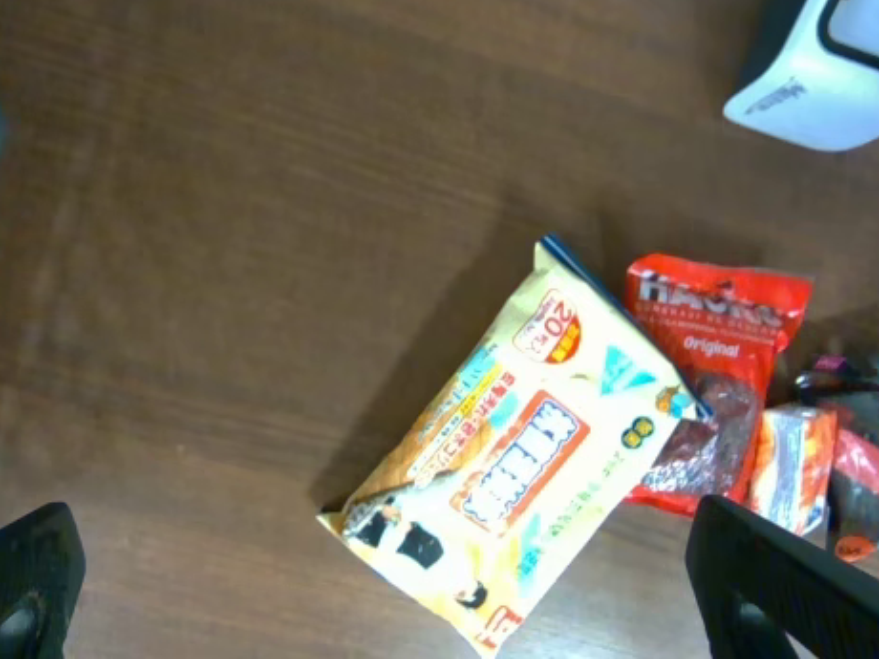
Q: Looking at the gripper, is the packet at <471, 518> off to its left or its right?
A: right
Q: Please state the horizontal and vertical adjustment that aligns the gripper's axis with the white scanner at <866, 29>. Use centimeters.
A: right 25.3 centimeters; up 6.6 centimeters
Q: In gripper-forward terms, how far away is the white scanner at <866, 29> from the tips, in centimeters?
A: ~28.9 centimeters
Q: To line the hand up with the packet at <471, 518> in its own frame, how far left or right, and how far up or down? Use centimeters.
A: right 4.6 centimeters; down 18.1 centimeters
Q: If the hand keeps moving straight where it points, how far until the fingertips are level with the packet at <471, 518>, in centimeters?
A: ~19.0 centimeters
